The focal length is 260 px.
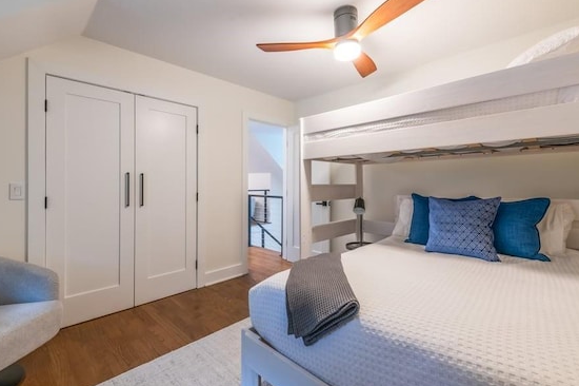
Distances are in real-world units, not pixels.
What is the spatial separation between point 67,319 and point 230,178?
1819mm

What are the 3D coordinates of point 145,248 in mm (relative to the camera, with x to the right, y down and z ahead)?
(-1333, 509, 2456)

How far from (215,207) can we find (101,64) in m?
1.63

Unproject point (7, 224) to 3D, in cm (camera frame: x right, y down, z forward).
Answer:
(-192, 21, 180)

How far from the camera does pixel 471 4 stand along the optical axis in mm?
1707

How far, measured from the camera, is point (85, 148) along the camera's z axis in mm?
2107

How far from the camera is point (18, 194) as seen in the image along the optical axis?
72.3 inches

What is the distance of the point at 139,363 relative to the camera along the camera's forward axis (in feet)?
5.40

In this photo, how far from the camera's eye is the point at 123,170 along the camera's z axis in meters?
2.30

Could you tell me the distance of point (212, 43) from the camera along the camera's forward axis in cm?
218

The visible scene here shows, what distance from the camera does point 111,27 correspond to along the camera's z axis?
6.38 feet

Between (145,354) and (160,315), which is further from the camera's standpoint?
(160,315)

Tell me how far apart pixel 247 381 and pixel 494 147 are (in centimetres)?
218

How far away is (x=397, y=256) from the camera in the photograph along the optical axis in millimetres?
1692

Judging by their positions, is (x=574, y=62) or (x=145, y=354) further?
(x=145, y=354)

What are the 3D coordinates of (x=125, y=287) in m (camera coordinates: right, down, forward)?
(-1.44, 0.82, 2.34)

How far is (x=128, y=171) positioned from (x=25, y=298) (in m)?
1.11

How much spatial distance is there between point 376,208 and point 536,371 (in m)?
2.41

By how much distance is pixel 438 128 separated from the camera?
1.40 metres

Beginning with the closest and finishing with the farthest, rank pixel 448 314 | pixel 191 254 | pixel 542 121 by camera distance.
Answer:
pixel 448 314 < pixel 542 121 < pixel 191 254

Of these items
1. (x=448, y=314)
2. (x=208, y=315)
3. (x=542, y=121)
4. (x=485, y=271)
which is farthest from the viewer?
(x=208, y=315)

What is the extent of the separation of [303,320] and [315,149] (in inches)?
49.2

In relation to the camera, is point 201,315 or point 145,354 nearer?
point 145,354
